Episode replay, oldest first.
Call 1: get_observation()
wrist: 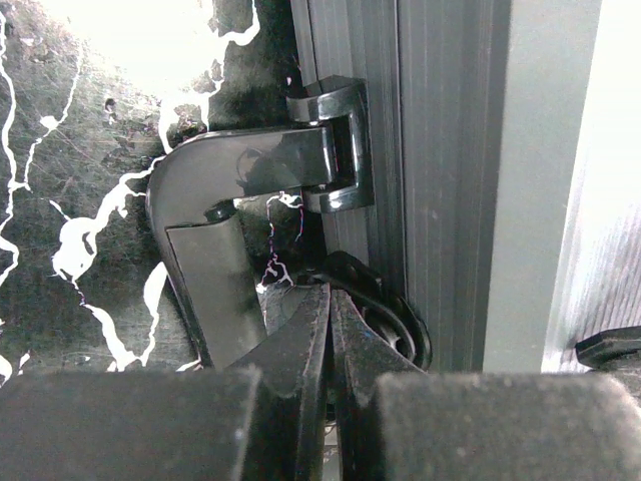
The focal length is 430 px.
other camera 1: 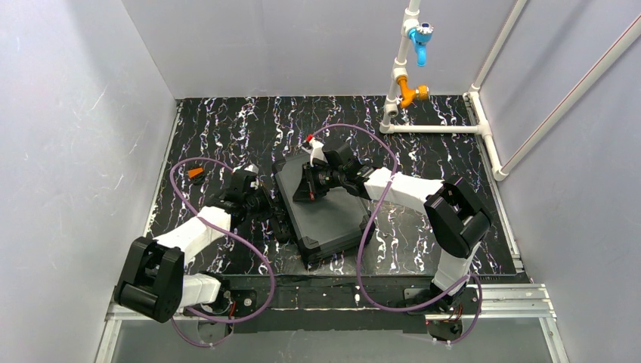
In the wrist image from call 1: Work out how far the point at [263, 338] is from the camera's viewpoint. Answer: 6.3 inches.
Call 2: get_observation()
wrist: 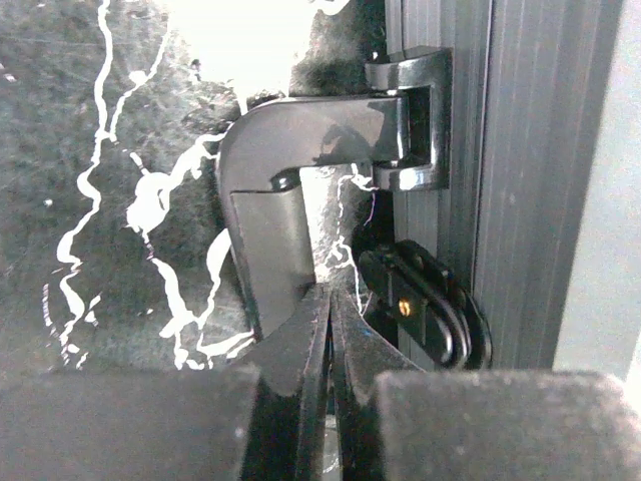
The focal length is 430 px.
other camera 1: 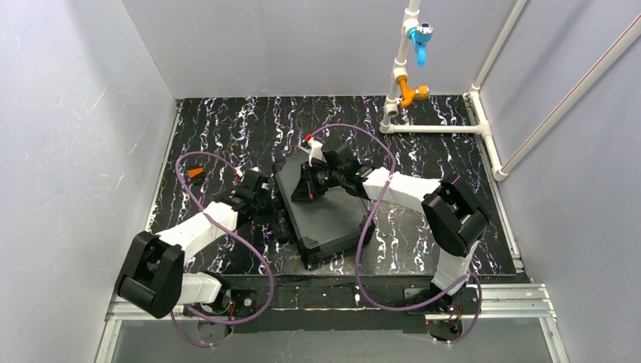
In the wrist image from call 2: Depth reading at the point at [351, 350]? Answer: 3.5 inches.
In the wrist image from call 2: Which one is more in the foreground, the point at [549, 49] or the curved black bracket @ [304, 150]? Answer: The point at [549, 49].
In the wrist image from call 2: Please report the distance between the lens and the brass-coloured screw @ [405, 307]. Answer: 5.7 inches.
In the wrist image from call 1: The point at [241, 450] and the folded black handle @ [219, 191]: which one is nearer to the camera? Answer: The point at [241, 450].
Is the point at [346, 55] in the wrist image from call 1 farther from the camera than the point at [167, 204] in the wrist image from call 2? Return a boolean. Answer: False
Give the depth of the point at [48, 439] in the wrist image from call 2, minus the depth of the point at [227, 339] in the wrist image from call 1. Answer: -4.9 inches.
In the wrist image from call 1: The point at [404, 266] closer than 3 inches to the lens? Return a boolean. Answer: False
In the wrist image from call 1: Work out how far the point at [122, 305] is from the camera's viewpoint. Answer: 5.9 inches.
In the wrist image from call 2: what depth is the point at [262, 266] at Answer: 5.6 inches.
